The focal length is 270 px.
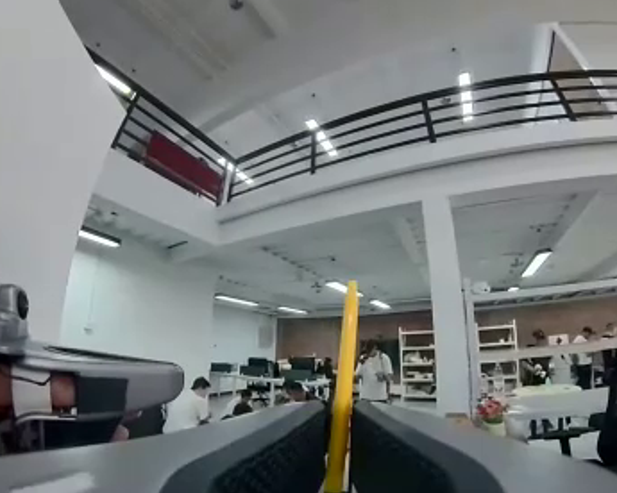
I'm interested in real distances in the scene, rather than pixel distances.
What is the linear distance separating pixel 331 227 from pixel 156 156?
7.371 ft

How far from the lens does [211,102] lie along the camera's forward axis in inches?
162.29

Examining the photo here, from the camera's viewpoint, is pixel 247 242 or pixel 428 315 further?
pixel 428 315

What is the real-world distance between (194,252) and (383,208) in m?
2.461

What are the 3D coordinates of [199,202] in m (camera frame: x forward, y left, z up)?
(2.964, 1.213, 0.495)

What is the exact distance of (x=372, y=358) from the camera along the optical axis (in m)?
3.151

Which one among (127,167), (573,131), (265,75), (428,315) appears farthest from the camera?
(428,315)

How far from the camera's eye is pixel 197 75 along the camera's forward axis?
417.3 cm

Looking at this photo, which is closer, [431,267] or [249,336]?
[431,267]

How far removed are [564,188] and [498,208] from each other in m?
0.837

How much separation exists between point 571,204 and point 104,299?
17.244 ft

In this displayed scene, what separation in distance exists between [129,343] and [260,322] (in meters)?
2.925

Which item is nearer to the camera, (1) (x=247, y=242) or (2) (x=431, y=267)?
(2) (x=431, y=267)

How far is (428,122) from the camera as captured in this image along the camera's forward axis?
7.332ft

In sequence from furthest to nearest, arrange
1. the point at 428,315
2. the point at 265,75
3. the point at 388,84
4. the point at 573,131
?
the point at 428,315
the point at 388,84
the point at 265,75
the point at 573,131

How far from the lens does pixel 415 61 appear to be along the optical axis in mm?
3969

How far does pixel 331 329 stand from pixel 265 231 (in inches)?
132.87

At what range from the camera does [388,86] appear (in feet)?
14.788

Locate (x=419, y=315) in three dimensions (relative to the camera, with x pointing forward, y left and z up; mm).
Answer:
(5261, -2334, -1443)

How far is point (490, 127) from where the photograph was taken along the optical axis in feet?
6.386

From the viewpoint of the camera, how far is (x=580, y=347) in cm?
111.3

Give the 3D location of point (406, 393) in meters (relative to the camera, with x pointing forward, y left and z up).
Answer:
(5.059, -2.084, -3.195)

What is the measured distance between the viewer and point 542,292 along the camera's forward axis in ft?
4.439
